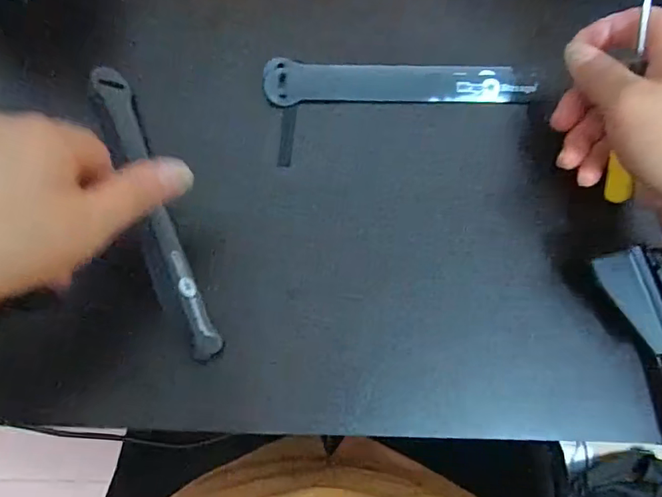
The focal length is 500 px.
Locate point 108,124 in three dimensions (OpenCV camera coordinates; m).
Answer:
(-0.142, -0.079, 0.321)

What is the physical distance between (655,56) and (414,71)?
148 millimetres

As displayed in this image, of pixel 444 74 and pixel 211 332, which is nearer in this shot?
pixel 211 332

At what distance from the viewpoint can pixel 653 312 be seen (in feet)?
0.952

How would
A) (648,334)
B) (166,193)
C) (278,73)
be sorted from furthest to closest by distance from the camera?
(278,73) → (648,334) → (166,193)

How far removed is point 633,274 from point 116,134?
0.326m

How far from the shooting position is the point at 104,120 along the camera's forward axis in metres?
0.320

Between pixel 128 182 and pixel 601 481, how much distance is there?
0.631 metres

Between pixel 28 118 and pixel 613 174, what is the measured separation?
330 mm

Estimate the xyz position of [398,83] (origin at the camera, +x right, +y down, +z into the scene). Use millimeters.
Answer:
(49, -120, 363)

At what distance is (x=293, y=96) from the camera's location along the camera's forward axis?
1.159ft

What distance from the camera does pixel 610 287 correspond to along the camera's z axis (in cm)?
29.6

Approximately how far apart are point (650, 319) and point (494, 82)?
0.185 meters

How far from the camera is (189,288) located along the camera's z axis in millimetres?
313

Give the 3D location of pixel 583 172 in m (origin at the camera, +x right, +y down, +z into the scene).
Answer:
(0.158, -0.047, 0.313)

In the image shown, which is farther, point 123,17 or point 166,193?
point 123,17

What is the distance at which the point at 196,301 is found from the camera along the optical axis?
31.3 centimetres

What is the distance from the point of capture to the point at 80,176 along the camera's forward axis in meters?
0.251

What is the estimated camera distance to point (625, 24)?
12.05 inches

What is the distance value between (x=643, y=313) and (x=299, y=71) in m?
0.272

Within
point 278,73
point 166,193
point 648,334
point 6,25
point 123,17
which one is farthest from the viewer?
point 123,17

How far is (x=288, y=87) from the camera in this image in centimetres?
35.3
